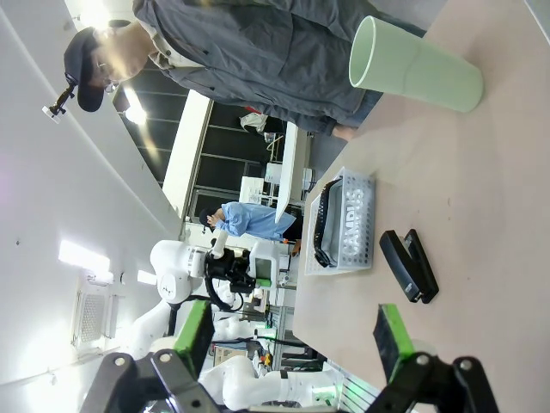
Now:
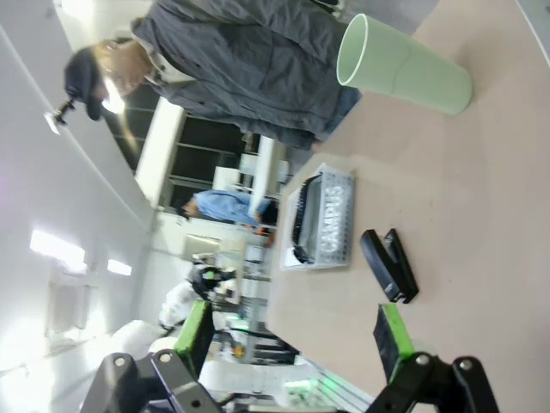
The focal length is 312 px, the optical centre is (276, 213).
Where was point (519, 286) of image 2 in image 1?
[536, 282]
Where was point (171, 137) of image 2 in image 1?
[196, 147]
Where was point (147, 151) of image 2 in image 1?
[172, 162]
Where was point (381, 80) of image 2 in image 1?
[391, 81]
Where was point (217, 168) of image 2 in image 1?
[242, 177]
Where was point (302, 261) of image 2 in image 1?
[324, 265]
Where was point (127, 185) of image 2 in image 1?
[153, 195]
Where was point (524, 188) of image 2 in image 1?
[538, 182]
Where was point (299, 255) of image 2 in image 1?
[321, 259]
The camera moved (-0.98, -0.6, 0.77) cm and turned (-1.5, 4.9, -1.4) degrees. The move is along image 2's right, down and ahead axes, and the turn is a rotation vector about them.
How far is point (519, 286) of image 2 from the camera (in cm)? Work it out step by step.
Match in image 1: (536, 282)
Lens distortion: too large to triangulate
Depth by eye ≈ 22.0 cm
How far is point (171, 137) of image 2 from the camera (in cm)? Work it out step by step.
Match in image 1: (196, 147)
Lens distortion: too large to triangulate
Depth by eye ≈ 508.9 cm
